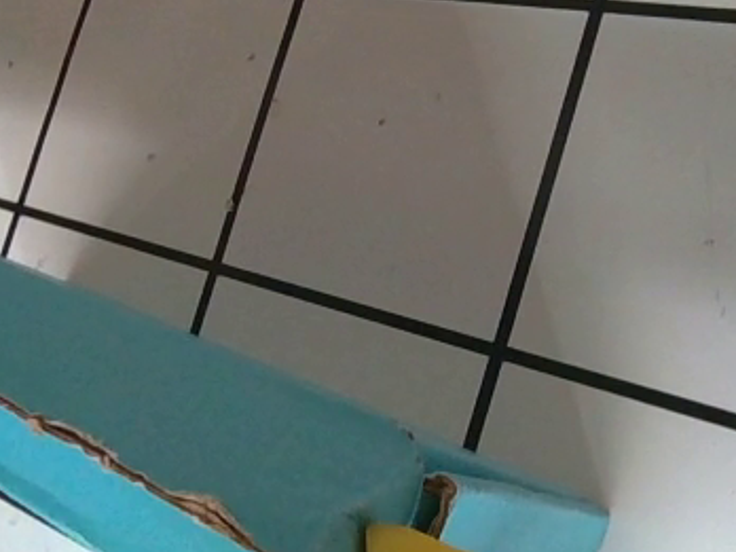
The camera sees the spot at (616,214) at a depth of 22.1 centimeters.
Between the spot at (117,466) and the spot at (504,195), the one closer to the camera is the spot at (117,466).
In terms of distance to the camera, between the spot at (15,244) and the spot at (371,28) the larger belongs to the spot at (15,244).
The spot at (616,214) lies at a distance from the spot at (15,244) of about 22.3 centimeters.
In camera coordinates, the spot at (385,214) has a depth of 25.0 centimeters.
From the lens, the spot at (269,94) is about 27.7 centimeters away.
